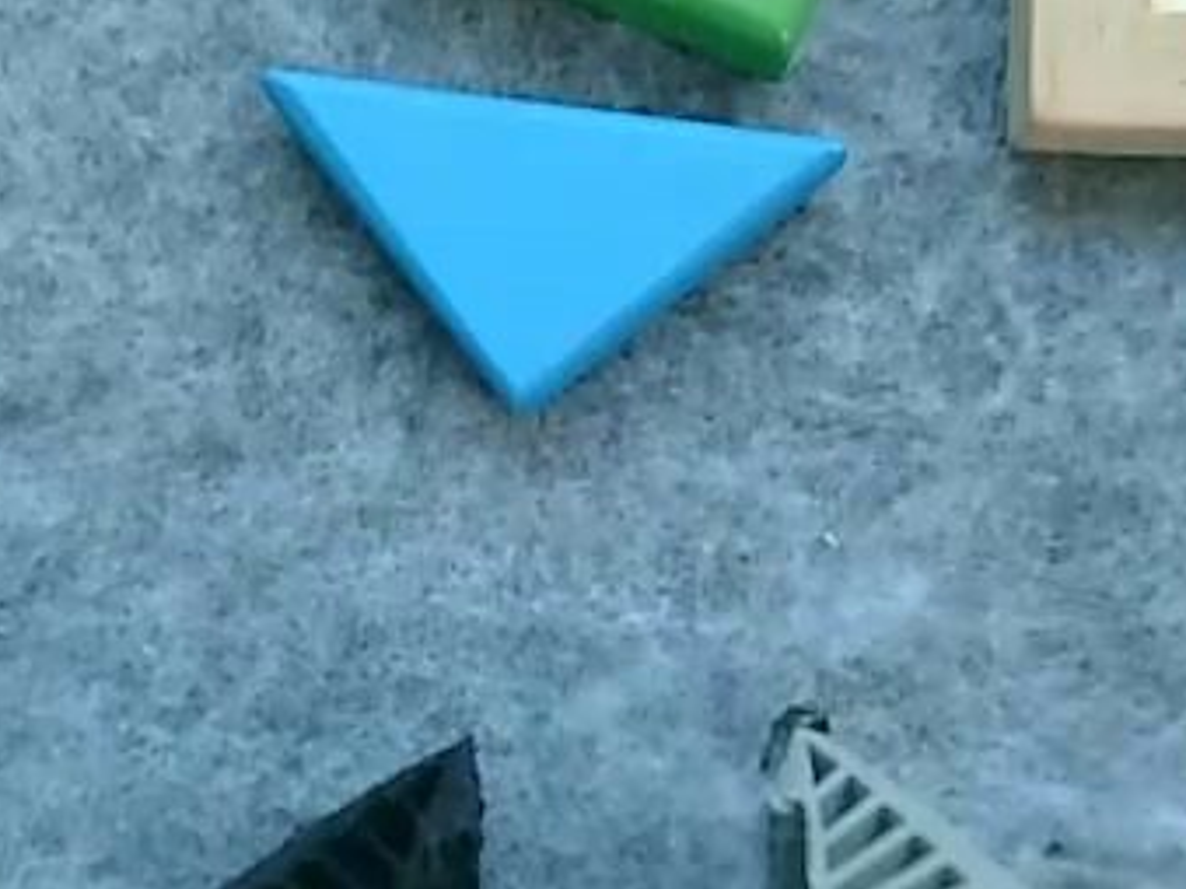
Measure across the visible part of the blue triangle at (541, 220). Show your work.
Physical size ≈ 2.4 cm
Edges: (518, 408), (556, 102)
Apparent size = √((556 - 518)² + (408 - 102)²) = 308 px
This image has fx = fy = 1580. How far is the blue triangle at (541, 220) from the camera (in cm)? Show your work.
Depth = focal length × physical size / apparent size = 1580 × 2.4 / 308 = 12.3 cm
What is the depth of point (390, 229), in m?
0.12
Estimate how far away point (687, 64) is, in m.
0.13
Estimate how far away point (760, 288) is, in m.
0.13
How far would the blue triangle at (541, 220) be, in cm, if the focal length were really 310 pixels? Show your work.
Depth = focal length × physical size / apparent size = 310 × 2.4 / 308 = 2.4 cm
